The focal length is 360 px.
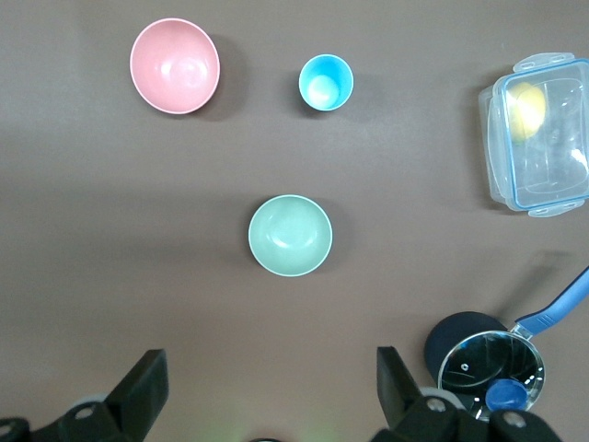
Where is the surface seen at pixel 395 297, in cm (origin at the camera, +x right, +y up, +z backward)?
(17.8, -13.7, -64.4)

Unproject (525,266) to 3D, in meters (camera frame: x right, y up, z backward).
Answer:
(0.404, -0.078, -0.625)

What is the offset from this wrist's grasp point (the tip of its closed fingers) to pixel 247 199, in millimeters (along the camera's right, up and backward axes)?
(-75, 100, -453)

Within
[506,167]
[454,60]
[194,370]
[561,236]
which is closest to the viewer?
[506,167]

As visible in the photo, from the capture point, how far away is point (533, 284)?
24.86 inches

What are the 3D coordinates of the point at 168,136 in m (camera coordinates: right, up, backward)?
(-0.215, 0.144, -0.597)

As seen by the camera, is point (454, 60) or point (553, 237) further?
point (553, 237)

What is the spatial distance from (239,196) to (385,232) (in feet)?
0.852

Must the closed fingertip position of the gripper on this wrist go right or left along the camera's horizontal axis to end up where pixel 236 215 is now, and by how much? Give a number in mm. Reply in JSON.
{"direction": "left", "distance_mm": 95}

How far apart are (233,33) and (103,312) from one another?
54.8 centimetres

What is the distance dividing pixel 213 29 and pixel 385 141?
0.328 meters

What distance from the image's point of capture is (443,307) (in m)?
0.645

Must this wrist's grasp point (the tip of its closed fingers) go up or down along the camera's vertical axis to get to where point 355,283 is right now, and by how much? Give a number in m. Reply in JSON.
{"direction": "down", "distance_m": 0.049}

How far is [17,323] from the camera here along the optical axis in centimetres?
67.3

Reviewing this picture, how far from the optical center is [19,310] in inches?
26.28

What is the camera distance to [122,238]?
24.99 inches

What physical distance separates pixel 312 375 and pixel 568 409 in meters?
0.492

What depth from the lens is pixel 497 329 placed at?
0.586m

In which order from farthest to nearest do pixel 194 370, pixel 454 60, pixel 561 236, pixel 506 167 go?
pixel 194 370, pixel 561 236, pixel 454 60, pixel 506 167

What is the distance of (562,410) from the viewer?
2.214 feet

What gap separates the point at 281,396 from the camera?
0.691 m

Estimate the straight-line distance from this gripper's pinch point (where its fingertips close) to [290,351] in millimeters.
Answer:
539

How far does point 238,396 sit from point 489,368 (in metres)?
0.453

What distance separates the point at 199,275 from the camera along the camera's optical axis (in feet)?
2.118

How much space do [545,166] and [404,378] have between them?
0.576 m

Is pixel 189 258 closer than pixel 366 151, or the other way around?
pixel 366 151

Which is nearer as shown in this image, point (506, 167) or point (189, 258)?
point (506, 167)
